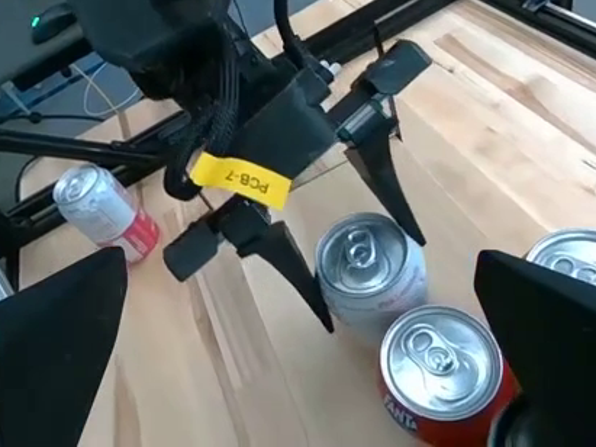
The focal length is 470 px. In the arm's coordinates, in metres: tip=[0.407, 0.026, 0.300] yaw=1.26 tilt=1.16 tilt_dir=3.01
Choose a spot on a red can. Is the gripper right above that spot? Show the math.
Red can: at (448, 383)
Spot straight below the gripper: below the image
Gap right in the image ≈ 0.020 m
Gap up in the image ≈ 0.019 m
Image right, in the arm's axes = (cos(yaw), sin(yaw)) = (cos(1.26), sin(1.26)) = (0.306, 0.952)
Image up, in the arm's axes = (-sin(yaw), cos(yaw)) = (-0.952, 0.306)
Move = gap right * image right + gap up * image up = 0.020 * (0.306, 0.952) + 0.019 * (-0.952, 0.306) = (-0.012, 0.025) m
Target = tip + move = (0.407, 0.026) + (-0.012, 0.025) = (0.395, 0.051) m
Length of the move = sqrt((-0.012)^2 + 0.025^2) = 0.028 m
Lined up (within 0.02 m)? 0.028 >= 0.02, so no
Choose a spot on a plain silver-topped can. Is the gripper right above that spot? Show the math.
Plain silver-topped can: at (593, 256)
Spot straight below the gripper: below the image
Gap right in the image ≈ 0.101 m
Gap up in the image ≈ 0.068 m
Image right, in the arm's axes = (cos(yaw), sin(yaw)) = (cos(1.26), sin(1.26)) = (0.306, 0.952)
Image up, in the arm's axes = (-sin(yaw), cos(yaw)) = (-0.952, 0.306)
Move = gap right * image right + gap up * image up = 0.101 * (0.306, 0.952) + 0.068 * (-0.952, 0.306) = (-0.034, 0.117) m
Target = tip + move = (0.407, 0.026) + (-0.034, 0.117) = (0.373, 0.143) m
Length of the move = sqrt((-0.034)^2 + 0.117^2) = 0.122 m
Lined up (within 0.02 m)? 0.122 >= 0.02, so no
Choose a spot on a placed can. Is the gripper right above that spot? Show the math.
Placed can: at (93, 199)
Spot straight below the gripper: below the image
Gap right in the image ≈ -0.275 m
Gap up in the image ≈ 0.259 m
Image right, in the arm's axes = (cos(yaw), sin(yaw)) = (cos(1.26), sin(1.26)) = (0.306, 0.952)
Image up, in the arm's axes = (-sin(yaw), cos(yaw)) = (-0.952, 0.306)
Move = gap right * image right + gap up * image up = -0.275 * (0.306, 0.952) + 0.259 * (-0.952, 0.306) = (-0.331, -0.183) m
Target = tip + move = (0.407, 0.026) + (-0.331, -0.183) = (0.076, -0.157) m
Length of the move = sqrt((-0.331)^2 + (-0.183)^2) = 0.378 m
Lined up (within 0.02 m)? 0.378 >= 0.02, so no
